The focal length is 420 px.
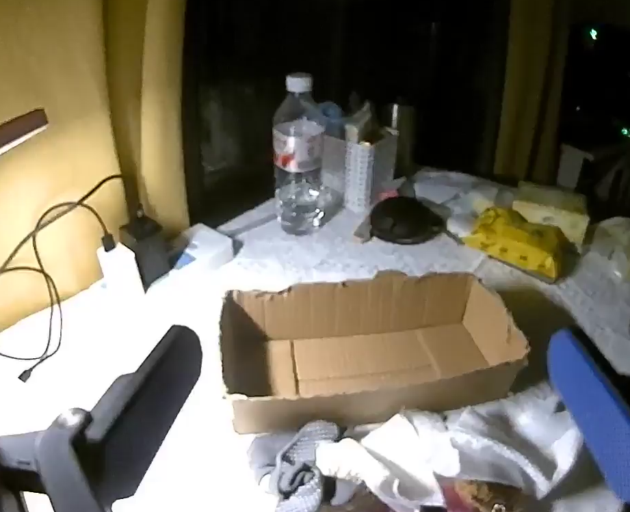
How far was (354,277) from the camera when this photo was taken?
20.69 inches

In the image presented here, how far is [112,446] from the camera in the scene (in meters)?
0.07

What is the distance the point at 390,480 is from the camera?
23.9 cm

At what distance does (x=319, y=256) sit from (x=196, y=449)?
311 millimetres

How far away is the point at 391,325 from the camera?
437 mm

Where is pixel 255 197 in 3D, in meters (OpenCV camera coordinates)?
(-0.100, -0.095, 0.690)

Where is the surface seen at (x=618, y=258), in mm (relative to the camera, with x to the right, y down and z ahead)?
(436, 15, 495)

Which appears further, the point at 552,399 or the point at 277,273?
the point at 277,273

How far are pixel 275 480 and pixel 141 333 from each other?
250 mm

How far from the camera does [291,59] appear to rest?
0.65 metres

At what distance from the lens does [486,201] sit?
1.977 ft

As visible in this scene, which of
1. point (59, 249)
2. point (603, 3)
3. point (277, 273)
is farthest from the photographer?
point (603, 3)

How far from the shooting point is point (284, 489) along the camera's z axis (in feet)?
0.79

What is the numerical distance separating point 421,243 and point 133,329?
400mm

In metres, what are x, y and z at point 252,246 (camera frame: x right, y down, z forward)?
(-0.086, -0.012, 0.577)

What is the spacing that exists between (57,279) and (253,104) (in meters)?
0.44

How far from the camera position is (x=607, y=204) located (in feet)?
4.83

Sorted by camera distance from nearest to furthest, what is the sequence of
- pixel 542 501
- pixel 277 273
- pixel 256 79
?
pixel 542 501 → pixel 277 273 → pixel 256 79

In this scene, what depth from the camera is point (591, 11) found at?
1452 mm

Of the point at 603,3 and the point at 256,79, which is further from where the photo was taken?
the point at 603,3

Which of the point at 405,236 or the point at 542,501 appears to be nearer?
the point at 542,501

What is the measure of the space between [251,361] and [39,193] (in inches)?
10.66

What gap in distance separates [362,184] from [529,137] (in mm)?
569
